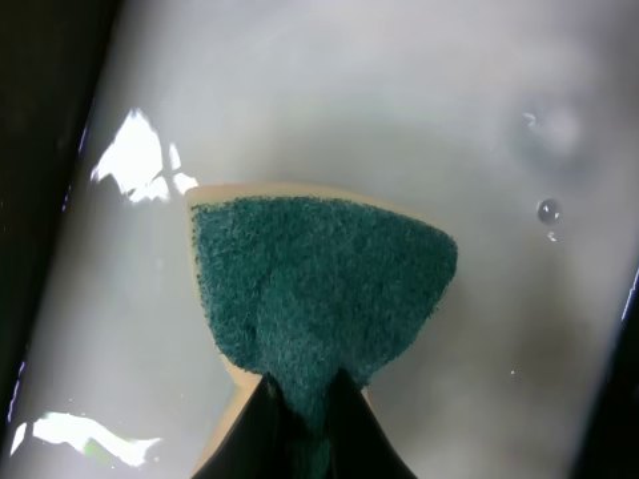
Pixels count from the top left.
[request] From the camera, how far is the point at x=268, y=35, in inches? Format: JSON
[reply] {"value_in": 4.9}
[request] Report the depth value at the point at x=558, y=24. I need it in inches. Format: JSON
[reply] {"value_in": 5.1}
[request] what's the real distance the point at x=558, y=24 to the point at x=47, y=413
I need it in inches. Format: JSON
[reply] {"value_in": 7.5}
[request] Straight-line distance, the point at x=285, y=281 to the point at x=268, y=35, in inches? Format: JSON
[reply] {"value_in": 2.9}
[request] which is deeper the point at x=131, y=370 or the point at x=285, y=281
Format: JSON
[reply] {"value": "point at x=131, y=370"}
[request] Is the separation between the point at x=47, y=413 and the camera under 3.9 in? Format: JSON
[reply] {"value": false}
